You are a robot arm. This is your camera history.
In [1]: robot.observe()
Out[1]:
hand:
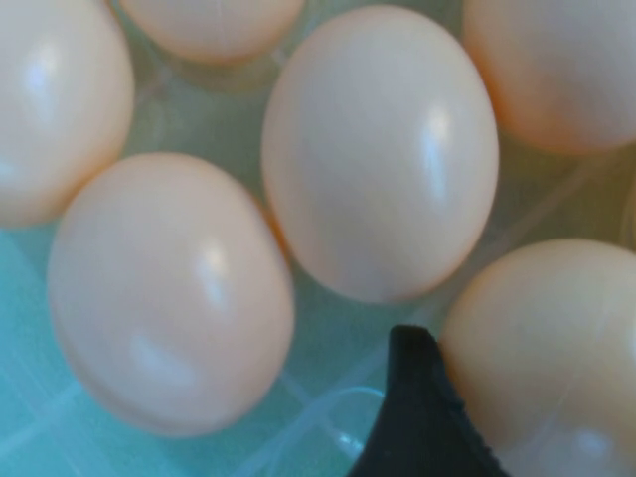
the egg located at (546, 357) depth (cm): 9.9
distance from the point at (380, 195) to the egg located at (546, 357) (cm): 3.8
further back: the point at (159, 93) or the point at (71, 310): point at (159, 93)
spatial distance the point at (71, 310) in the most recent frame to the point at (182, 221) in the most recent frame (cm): 2.4
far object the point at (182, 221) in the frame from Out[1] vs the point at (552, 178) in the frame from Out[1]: point at (552, 178) in the frame from Out[1]
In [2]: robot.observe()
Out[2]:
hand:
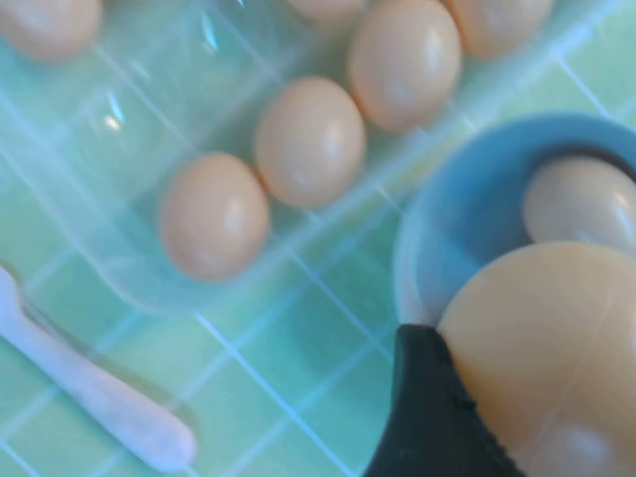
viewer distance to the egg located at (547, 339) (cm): 9.8
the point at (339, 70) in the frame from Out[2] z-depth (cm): 26.9
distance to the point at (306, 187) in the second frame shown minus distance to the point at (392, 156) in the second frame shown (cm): -4.2
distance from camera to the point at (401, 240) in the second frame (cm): 25.7
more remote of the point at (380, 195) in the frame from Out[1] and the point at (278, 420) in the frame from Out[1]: point at (278, 420) in the frame from Out[1]
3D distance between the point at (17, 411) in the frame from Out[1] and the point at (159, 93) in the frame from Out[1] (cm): 8.5
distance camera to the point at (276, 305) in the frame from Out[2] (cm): 26.8
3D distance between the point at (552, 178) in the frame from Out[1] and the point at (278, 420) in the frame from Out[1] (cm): 8.5
